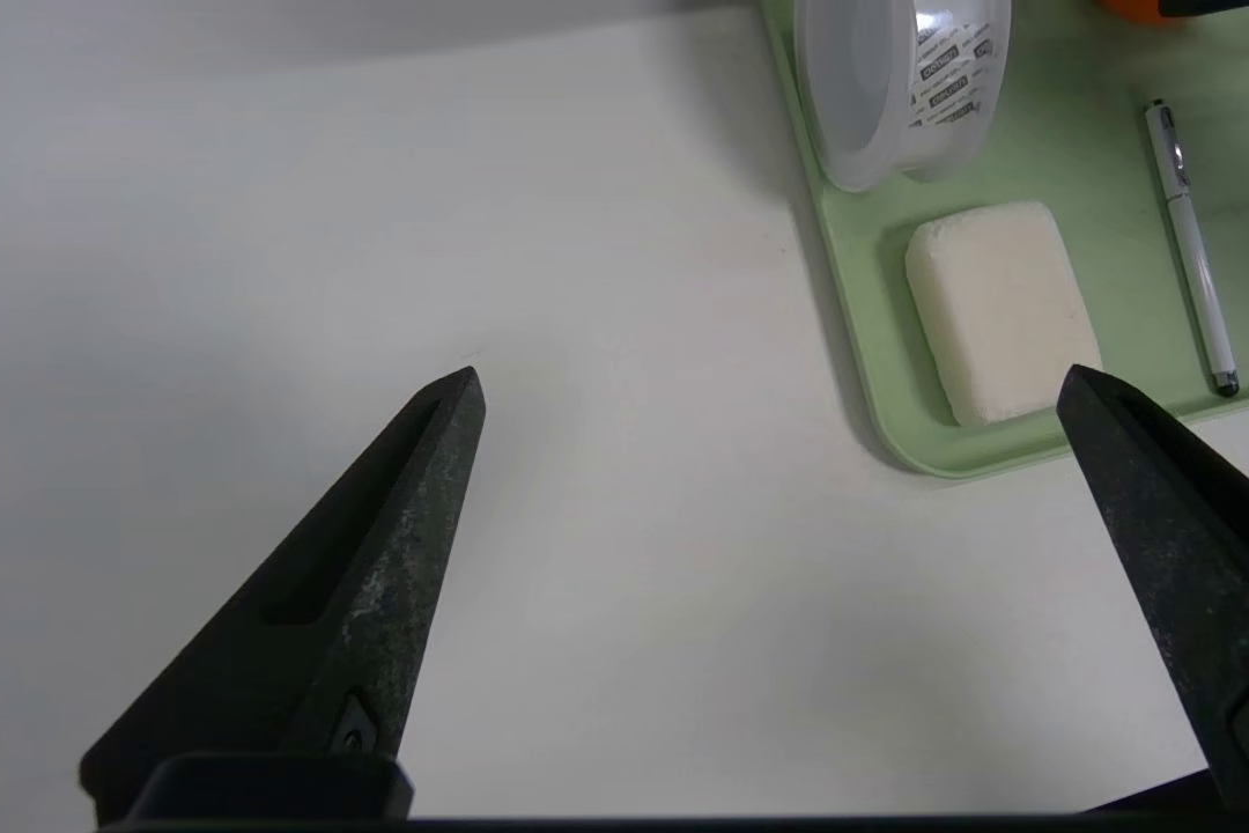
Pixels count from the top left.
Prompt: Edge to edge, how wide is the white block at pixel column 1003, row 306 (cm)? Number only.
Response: 6.4

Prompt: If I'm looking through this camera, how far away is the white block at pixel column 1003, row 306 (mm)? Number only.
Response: 294

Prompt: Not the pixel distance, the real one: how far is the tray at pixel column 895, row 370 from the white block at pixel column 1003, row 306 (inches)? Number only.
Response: 1.9

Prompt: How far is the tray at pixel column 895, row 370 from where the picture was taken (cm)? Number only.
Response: 31.3

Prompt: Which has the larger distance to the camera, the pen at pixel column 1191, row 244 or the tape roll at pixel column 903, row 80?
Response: pen

